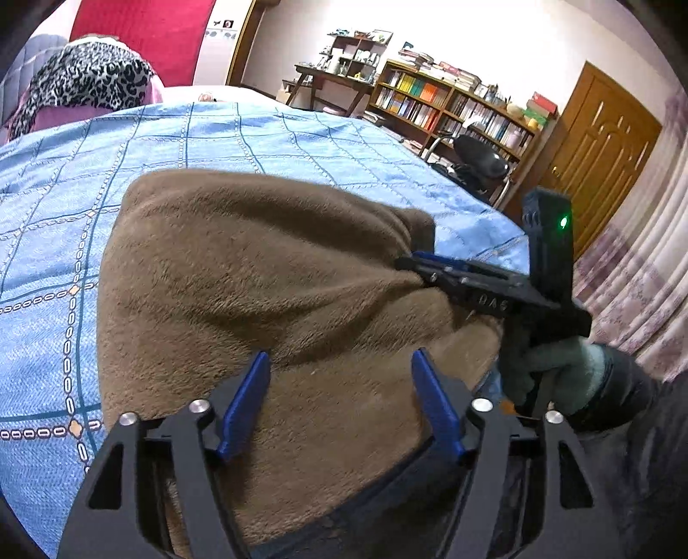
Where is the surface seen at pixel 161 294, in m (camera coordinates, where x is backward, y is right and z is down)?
(-0.105, -0.086, 0.005)

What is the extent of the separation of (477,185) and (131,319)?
70.15 inches

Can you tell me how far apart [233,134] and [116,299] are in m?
0.535

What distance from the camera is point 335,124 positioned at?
72.0cm

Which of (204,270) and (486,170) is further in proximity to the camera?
(486,170)

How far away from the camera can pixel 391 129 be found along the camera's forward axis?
233.7 cm

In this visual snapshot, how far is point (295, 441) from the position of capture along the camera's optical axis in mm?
100

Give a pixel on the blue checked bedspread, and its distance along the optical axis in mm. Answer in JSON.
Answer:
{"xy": [300, 142], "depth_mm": 562}

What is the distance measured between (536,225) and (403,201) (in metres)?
0.353

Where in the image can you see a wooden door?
(601, 158)

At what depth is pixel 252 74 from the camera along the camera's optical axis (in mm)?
3938

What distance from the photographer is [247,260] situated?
13.8 cm

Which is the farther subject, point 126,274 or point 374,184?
point 374,184

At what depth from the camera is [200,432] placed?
61 mm

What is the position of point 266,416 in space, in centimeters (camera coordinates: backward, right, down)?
(-10.3, -3.3, 5.8)

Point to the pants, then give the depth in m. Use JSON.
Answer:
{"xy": [266, 274], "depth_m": 0.141}

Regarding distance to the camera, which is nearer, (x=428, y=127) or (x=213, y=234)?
(x=213, y=234)

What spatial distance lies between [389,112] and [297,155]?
230.1 centimetres

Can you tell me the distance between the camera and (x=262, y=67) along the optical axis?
3.639 m

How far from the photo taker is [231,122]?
1.649ft

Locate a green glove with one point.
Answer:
[579, 374]
